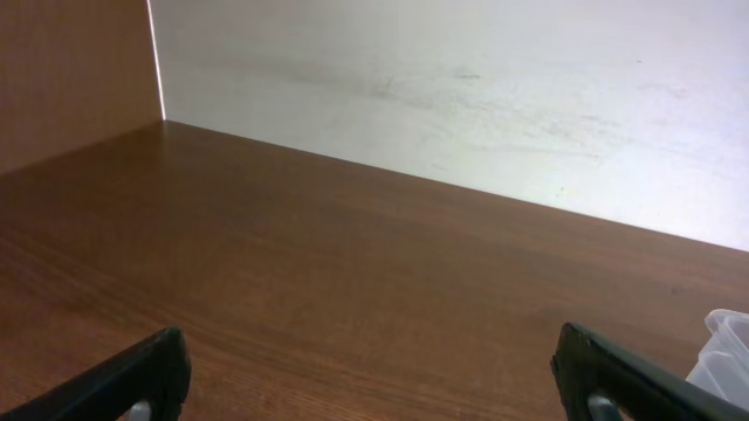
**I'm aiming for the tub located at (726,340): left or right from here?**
Right

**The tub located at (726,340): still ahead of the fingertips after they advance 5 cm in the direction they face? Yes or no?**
Yes

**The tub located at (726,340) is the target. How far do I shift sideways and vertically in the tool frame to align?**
Right by 22.3 cm, down by 10.7 cm

